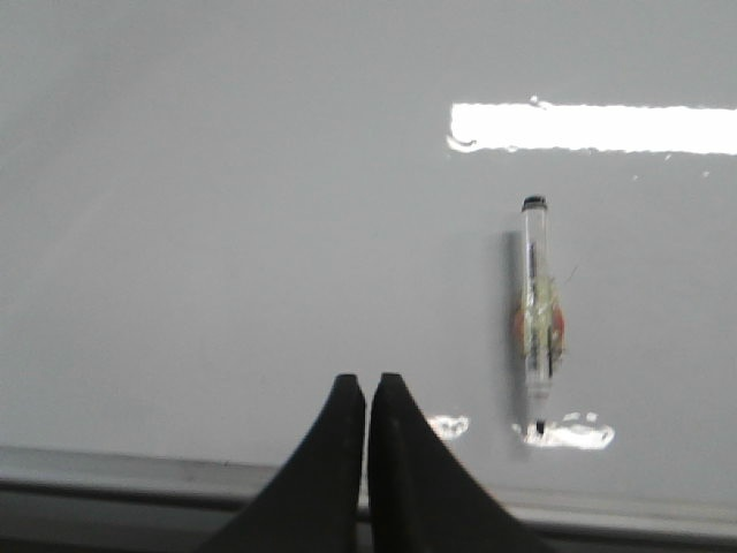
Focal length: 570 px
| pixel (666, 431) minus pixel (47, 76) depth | -3.5 inches |
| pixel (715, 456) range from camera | 13.1 inches |
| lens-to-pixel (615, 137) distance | 15.9 inches |
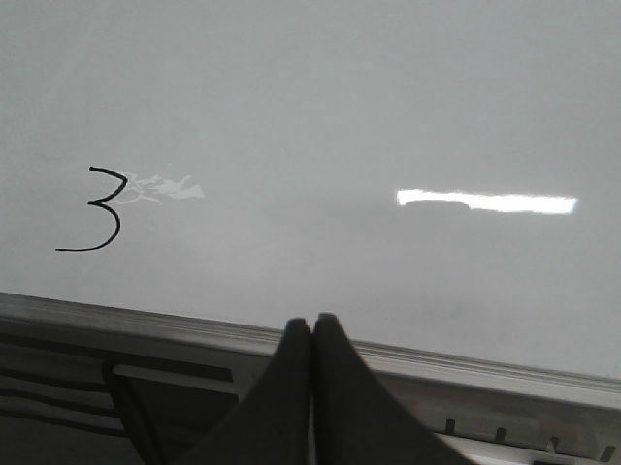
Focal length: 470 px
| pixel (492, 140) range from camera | 11.4 inches |
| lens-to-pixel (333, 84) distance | 12.3 inches |
